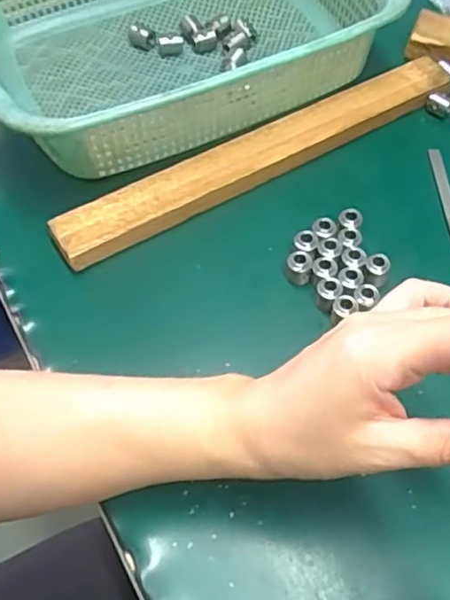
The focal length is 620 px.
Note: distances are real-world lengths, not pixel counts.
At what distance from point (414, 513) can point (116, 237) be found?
0.237 metres

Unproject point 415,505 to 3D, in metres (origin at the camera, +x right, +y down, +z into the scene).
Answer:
(0.101, 0.108, 0.309)

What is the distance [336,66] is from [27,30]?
241 millimetres

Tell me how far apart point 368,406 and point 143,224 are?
220mm

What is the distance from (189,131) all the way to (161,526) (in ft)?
0.811

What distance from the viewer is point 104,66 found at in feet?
1.615

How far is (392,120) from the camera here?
45.4 centimetres

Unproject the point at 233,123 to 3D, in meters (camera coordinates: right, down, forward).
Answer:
(0.009, -0.121, 0.434)

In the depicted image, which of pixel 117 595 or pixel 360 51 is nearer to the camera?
pixel 117 595

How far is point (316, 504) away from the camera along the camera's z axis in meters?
0.315

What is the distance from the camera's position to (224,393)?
0.914ft

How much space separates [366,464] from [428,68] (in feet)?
1.155

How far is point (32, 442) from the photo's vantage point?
293 millimetres

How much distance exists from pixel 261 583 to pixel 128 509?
0.250 feet

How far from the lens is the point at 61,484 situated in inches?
11.75

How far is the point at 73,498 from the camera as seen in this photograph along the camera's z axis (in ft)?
1.003

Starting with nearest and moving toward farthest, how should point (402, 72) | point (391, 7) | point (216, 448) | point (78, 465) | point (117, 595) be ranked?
point (216, 448), point (78, 465), point (117, 595), point (391, 7), point (402, 72)

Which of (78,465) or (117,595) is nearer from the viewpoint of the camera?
(78,465)

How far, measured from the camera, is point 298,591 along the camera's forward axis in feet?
0.965

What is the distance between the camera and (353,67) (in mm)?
441

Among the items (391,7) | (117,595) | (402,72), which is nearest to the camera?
(117,595)

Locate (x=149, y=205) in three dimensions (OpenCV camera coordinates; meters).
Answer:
(-0.044, -0.059, 0.406)

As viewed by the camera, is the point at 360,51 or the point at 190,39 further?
the point at 190,39
